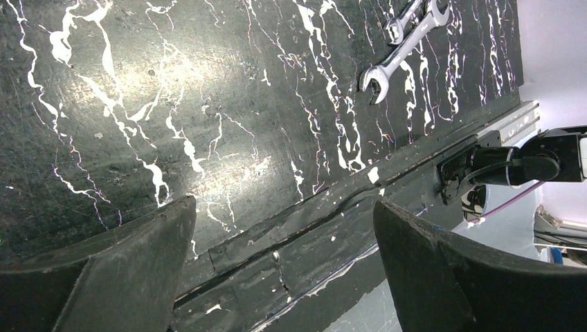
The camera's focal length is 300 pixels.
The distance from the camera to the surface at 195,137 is 25.7 centimetres.
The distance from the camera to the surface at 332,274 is 35.1 centimetres.
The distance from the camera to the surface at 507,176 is 43.9 centimetres.
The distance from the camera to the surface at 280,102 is 30.1 centimetres.
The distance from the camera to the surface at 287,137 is 30.8 centimetres.
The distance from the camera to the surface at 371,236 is 38.8 centimetres.
